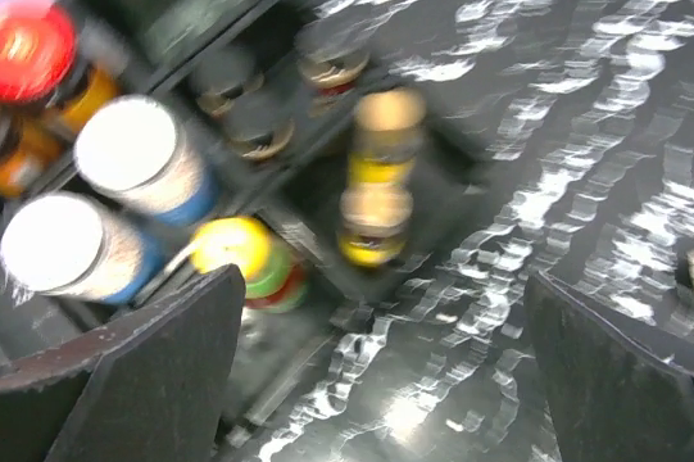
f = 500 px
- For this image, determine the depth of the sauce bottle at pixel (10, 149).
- 35.5 cm
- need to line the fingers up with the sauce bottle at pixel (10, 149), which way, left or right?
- left
